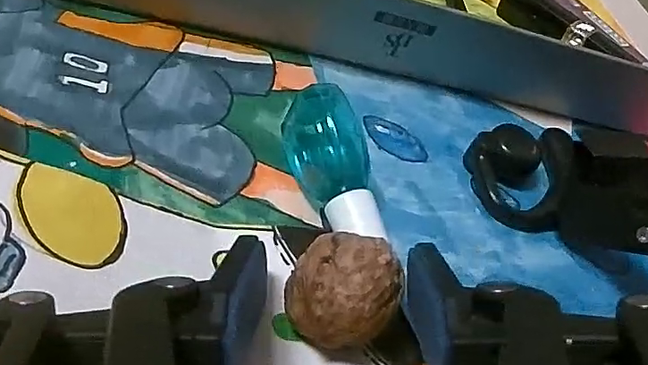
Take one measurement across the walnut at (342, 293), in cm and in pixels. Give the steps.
Actual size ≈ 3.0 cm
Edges: (337, 354), (348, 232)
Size in pixels = √((348 - 337)² + (354 - 232)²) = 122 px
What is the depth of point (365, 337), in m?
0.152
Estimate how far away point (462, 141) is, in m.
0.249
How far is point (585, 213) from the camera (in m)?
0.203
